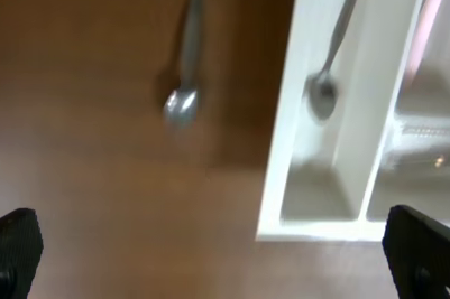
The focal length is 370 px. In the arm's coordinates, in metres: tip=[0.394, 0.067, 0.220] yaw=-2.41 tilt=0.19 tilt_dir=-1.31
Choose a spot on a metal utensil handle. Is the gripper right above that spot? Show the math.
Metal utensil handle: at (193, 22)
Spot straight below the gripper: (191, 63)
Gap right in the image ~ 0.002 m
Gap up in the image ~ 0.034 m
Image right, in the arm's axes = (cos(yaw), sin(yaw)) = (cos(-2.41), sin(-2.41)) = (-0.744, -0.668)
Image up, in the arm's axes = (-sin(yaw), cos(yaw)) = (0.668, -0.744)
Move = gap right * image right + gap up * image up = 0.002 * (-0.744, -0.668) + 0.034 * (0.668, -0.744) = (0.021, -0.027) m
Target = tip + move = (0.394, 0.067) + (0.021, -0.027) = (0.415, 0.040) m
Distance to move = sqrt(0.021**2 + (-0.027)**2) = 0.034 m
Lined up (within 0.02 m)? 0.034 >= 0.02, so no
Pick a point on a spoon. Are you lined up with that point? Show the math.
Spoon: at (322, 85)
Spot straight below the gripper: (191, 63)
Gap right in the image ~ 0.117 m
Gap up in the image ~ -0.021 m
Image right, in the arm's axes = (cos(yaw), sin(yaw)) = (cos(-2.41), sin(-2.41)) = (-0.744, -0.668)
Image up, in the arm's axes = (-sin(yaw), cos(yaw)) = (0.668, -0.744)
Move = gap right * image right + gap up * image up = 0.117 * (-0.744, -0.668) + (-0.021) * (0.668, -0.744) = (-0.101, -0.063) m
Target = tip + move = (0.394, 0.067) + (-0.101, -0.063) = (0.293, 0.004) m
Distance to move = sqrt((-0.101)**2 + (-0.063)**2) = 0.119 m
Lined up (within 0.02 m)? 0.119 >= 0.02, so no
